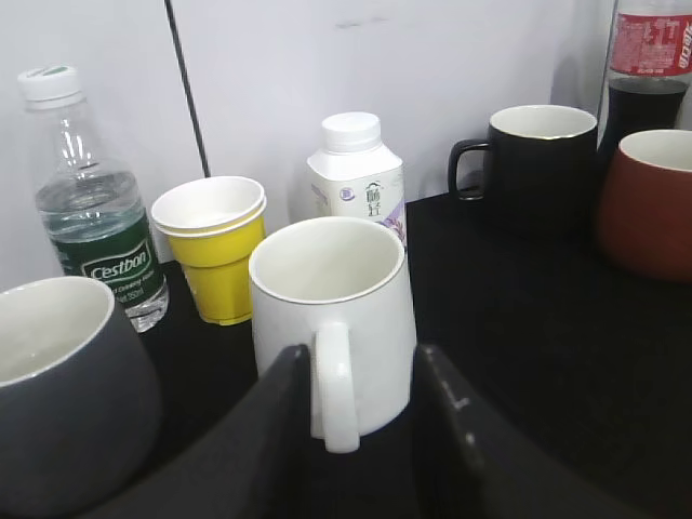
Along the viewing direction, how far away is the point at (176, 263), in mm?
Roughly 438mm
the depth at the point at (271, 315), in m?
Roughly 0.250m
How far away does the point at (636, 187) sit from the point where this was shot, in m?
Roughly 0.357m
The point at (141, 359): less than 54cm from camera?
Yes
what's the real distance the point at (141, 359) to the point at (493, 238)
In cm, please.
Roughly 28.7cm
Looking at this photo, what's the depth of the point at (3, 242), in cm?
Roughly 39.0cm
